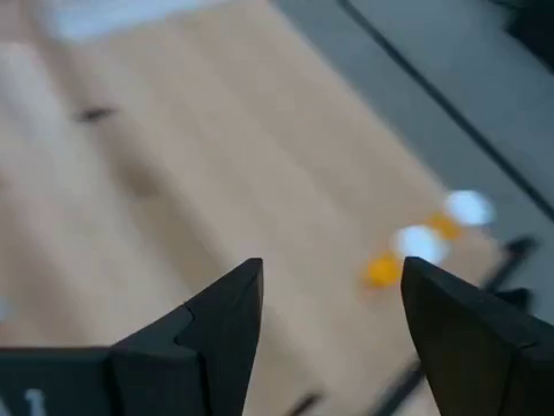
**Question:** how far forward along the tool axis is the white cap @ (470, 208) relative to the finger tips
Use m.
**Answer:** 0.138 meters

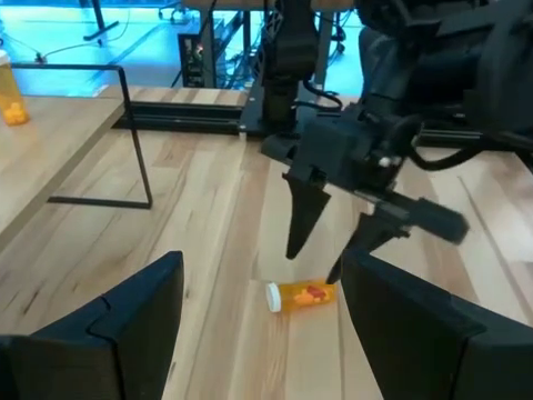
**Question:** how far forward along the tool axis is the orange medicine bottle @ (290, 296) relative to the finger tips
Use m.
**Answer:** 0.193 meters

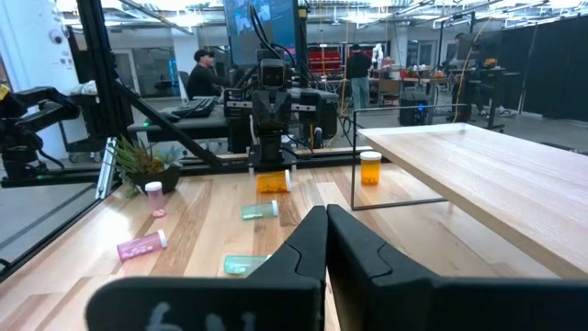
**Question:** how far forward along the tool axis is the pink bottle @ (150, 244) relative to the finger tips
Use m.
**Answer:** 0.268 meters

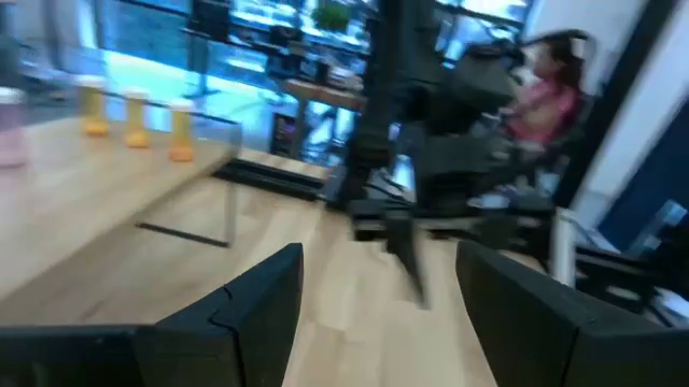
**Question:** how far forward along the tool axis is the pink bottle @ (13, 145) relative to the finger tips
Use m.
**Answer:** 0.190 meters

